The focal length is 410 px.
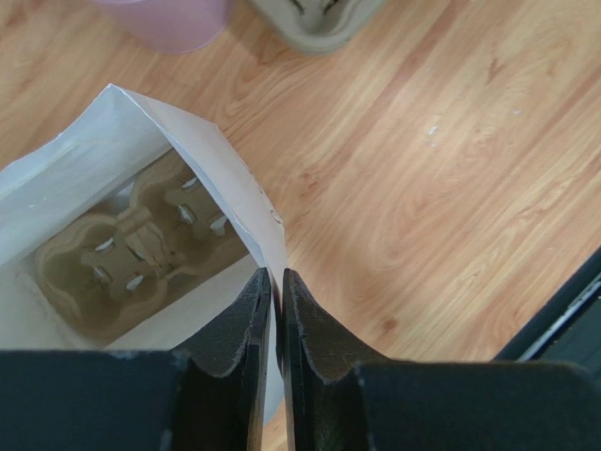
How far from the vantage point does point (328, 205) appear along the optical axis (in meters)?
0.40

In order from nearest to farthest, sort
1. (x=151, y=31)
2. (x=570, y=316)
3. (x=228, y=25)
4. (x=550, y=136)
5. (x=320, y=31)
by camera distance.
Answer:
1. (x=151, y=31)
2. (x=320, y=31)
3. (x=228, y=25)
4. (x=550, y=136)
5. (x=570, y=316)

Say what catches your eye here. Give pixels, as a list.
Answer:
- pulp cup carrier [135,254]
- white paper bag [181,127]

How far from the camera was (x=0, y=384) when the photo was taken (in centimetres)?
3.0

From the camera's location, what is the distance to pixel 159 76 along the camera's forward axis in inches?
14.22

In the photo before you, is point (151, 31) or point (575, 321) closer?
point (151, 31)

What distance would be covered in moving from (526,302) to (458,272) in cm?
8.2

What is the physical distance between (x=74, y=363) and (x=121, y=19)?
294 mm

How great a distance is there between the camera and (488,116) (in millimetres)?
390

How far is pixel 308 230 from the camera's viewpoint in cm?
40.1

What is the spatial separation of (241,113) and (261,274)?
27.3cm

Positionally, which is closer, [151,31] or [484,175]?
[151,31]

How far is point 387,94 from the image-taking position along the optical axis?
379 mm

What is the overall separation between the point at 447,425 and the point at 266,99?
0.37m

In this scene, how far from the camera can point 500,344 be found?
44.2cm

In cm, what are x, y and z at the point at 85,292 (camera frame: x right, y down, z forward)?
(-16.1, 5.0, 29.3)

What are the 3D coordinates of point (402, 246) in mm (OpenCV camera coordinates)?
(101, 21, 411)

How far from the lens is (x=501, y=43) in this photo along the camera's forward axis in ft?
1.24
